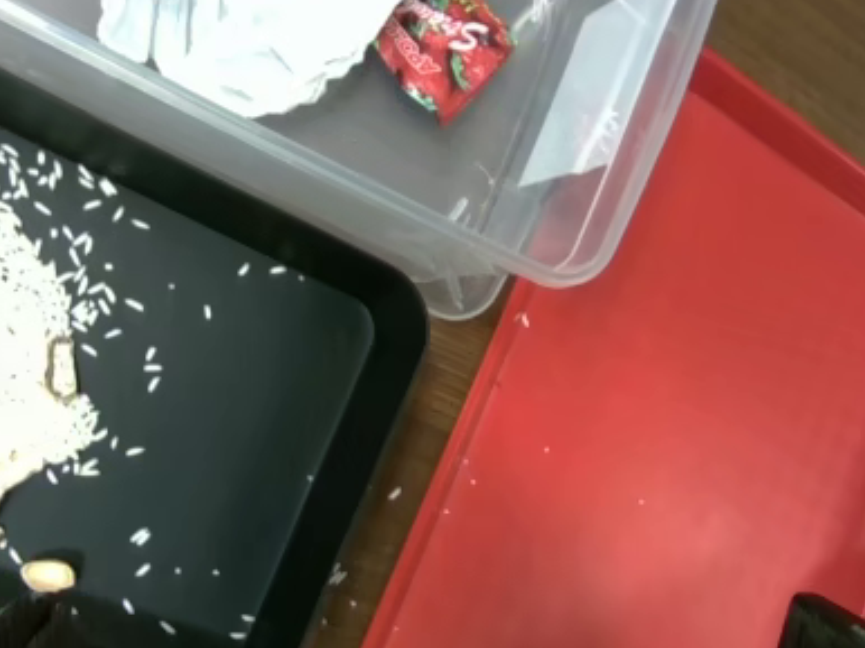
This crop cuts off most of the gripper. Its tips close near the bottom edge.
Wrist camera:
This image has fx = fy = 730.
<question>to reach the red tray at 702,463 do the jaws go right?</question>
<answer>yes</answer>
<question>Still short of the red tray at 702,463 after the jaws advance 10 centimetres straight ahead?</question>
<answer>yes</answer>
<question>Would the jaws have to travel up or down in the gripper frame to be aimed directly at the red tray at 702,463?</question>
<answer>down</answer>
